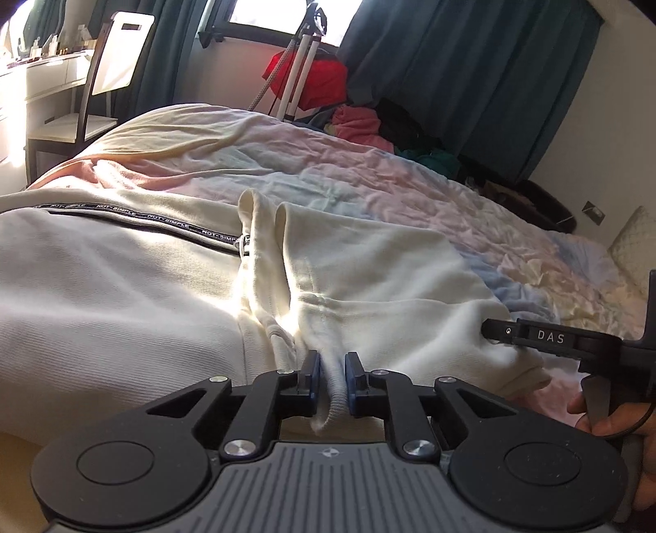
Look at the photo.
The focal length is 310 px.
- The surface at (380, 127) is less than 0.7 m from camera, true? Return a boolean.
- False
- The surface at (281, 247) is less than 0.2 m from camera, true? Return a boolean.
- False
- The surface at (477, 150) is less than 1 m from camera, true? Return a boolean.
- False
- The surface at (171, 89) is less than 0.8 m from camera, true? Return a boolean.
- False
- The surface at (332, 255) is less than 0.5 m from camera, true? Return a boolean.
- True
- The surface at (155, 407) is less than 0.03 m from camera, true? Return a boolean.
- False
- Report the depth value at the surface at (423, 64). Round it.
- Roughly 1.3 m.
